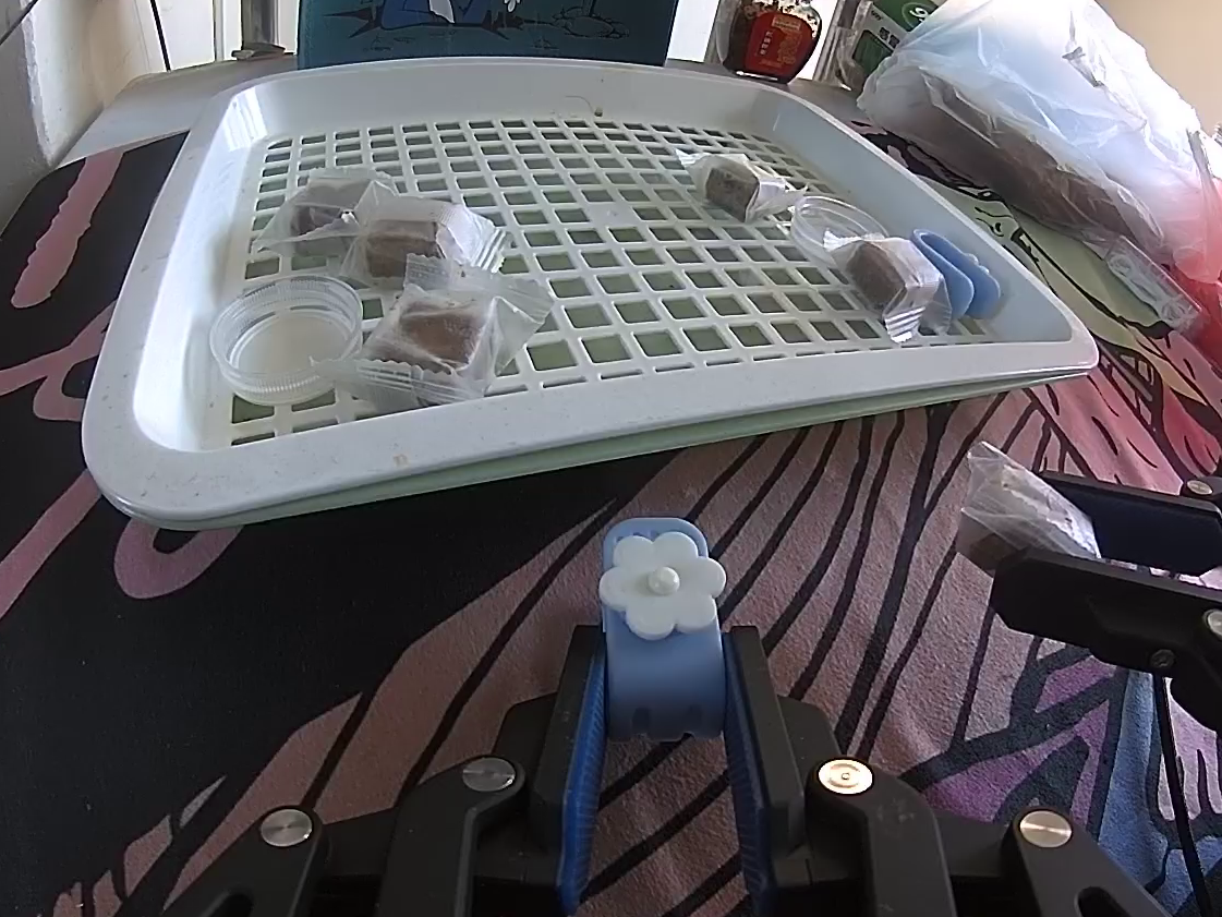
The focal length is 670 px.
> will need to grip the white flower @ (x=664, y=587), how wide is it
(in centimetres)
approx. 2.3 centimetres
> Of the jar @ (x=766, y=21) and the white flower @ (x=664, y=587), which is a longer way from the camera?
the jar
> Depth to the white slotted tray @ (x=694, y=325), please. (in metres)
approx. 0.200 metres
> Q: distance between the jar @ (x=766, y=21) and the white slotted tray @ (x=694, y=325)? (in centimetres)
approx. 43.3 centimetres
